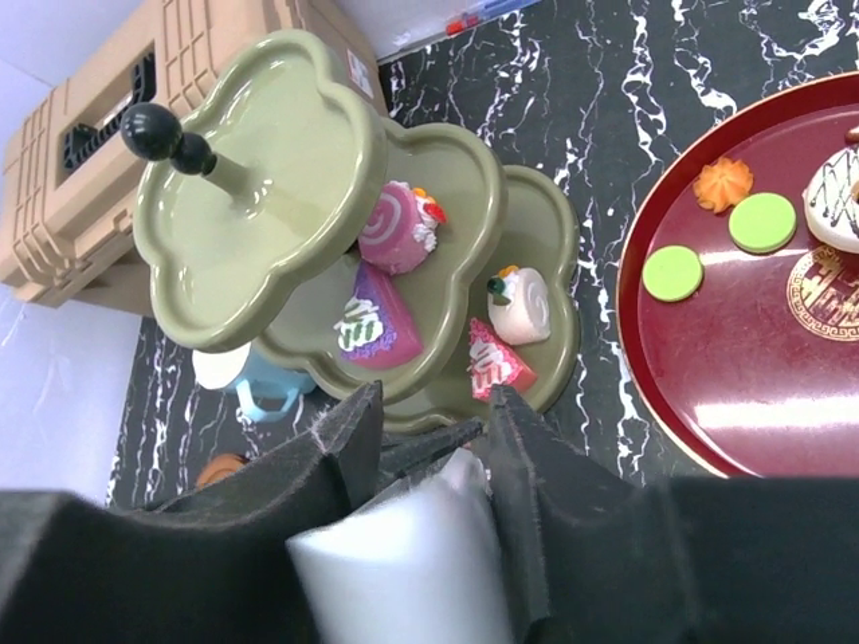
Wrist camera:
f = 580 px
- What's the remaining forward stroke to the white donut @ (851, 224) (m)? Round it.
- 0.18 m
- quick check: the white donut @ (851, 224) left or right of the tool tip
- right
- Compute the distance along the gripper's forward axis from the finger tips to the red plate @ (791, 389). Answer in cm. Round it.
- 13 cm
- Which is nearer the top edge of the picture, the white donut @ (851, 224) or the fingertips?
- the white donut @ (851, 224)
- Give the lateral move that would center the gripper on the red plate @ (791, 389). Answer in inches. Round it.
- 9 in to the right
